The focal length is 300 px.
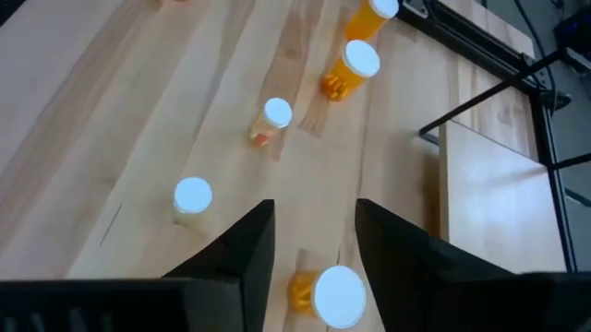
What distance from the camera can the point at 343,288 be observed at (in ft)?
0.757

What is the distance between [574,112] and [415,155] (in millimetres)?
3121

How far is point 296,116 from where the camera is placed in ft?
1.147

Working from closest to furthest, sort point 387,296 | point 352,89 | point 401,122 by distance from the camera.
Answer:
point 387,296 → point 352,89 → point 401,122

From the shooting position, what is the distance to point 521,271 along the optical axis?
13.72 inches

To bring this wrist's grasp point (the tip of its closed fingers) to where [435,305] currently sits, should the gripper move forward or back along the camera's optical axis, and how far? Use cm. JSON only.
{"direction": "back", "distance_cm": 5.0}

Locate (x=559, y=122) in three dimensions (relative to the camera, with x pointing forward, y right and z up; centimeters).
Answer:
(240.6, 215.1, 33.6)

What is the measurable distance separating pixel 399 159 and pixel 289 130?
0.508 feet

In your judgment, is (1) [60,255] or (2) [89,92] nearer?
(1) [60,255]

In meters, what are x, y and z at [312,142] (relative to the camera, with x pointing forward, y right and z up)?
(0.346, 0.021, 0.024)

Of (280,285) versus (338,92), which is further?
(338,92)

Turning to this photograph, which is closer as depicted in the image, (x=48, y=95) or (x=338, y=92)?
(x=48, y=95)

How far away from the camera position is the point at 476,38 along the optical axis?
545 mm

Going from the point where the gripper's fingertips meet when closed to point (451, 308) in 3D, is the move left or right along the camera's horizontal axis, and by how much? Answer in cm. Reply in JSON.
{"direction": "right", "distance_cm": 1.8}

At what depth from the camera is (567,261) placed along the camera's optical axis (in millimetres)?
431

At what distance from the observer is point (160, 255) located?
0.248 m

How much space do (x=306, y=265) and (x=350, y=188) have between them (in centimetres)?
10.2

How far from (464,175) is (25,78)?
45.6 centimetres

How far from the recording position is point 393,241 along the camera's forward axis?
0.075 m

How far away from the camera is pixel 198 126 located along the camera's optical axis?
299 millimetres

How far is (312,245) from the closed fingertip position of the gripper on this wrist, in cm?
20.6

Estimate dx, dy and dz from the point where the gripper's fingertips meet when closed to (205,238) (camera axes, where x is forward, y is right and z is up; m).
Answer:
(0.157, -0.090, -0.048)

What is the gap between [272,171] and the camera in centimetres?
31.5

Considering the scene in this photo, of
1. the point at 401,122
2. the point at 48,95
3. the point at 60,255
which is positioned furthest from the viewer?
the point at 401,122

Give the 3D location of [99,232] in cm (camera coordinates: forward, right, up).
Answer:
(23.7, -15.5, -5.5)

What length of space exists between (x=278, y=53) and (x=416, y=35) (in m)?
0.269

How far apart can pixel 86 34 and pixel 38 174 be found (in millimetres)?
143
